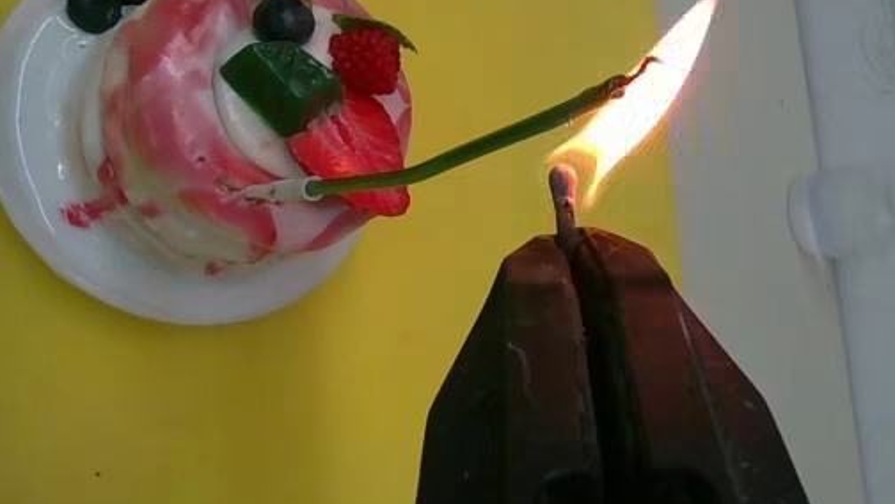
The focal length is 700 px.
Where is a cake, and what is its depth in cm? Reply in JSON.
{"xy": [189, 123], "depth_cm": 16.2}
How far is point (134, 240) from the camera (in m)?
0.193
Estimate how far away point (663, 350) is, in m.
0.069
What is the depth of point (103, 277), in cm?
19.4
